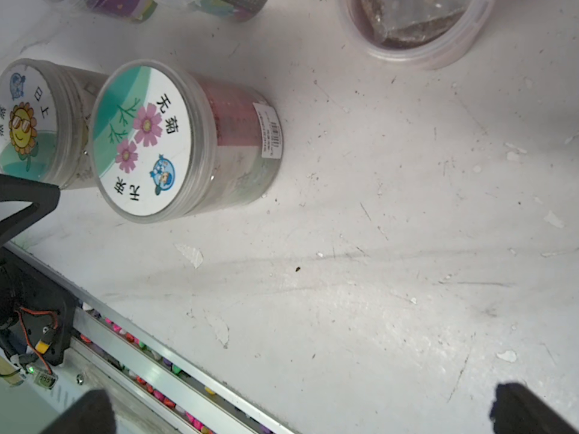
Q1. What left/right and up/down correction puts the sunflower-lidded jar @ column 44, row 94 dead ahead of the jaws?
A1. left: 16.4 centimetres; up: 1.7 centimetres

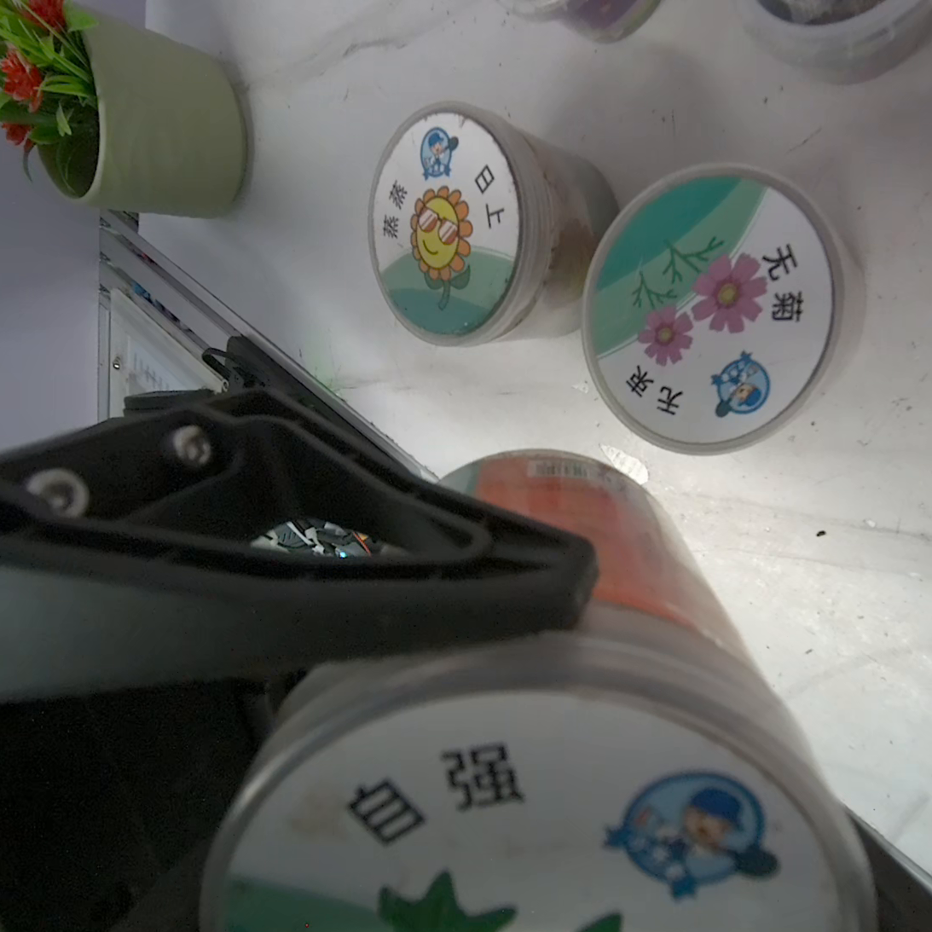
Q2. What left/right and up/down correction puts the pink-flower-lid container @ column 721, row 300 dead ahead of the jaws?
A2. right: 5.8 centimetres; up: 6.0 centimetres

